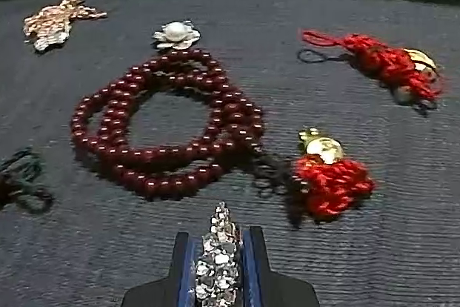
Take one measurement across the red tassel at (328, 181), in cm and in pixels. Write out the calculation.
Physical span ≈ 2.0 cm
Edges: (306, 193), (362, 164)
Span in the image = √((362 − 306)² + (193 − 164)²) = 63 px
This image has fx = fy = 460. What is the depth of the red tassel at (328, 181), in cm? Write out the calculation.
Depth = focal length × physical span ÷ span in the image = 460 × 2.0 ÷ 63 = 14.6 cm
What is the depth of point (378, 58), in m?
0.177
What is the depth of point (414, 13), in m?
0.211
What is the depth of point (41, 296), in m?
0.130
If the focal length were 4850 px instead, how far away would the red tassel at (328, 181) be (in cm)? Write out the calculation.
Depth = focal length × physical span ÷ span in the image = 4850 × 2.0 ÷ 63 = 154.0 cm
